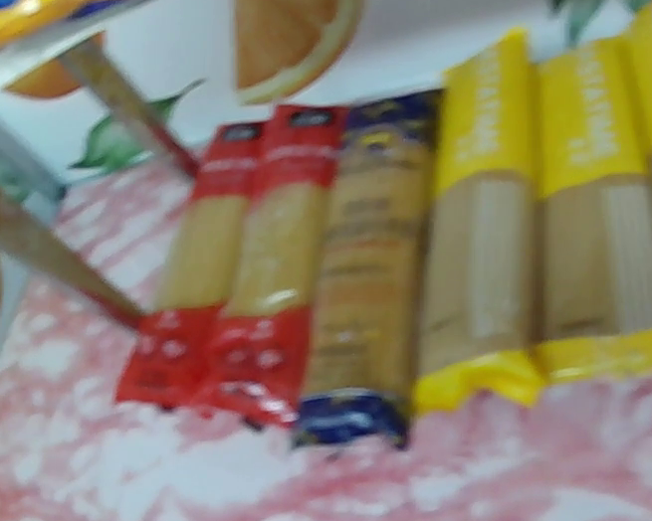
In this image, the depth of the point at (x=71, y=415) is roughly 64.3 cm.
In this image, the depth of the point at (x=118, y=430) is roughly 59.4 cm.
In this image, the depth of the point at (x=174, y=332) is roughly 47.2 cm.
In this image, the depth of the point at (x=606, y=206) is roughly 36.3 cm.
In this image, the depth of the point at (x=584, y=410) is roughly 39.8 cm.
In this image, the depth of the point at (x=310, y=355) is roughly 41.5 cm.
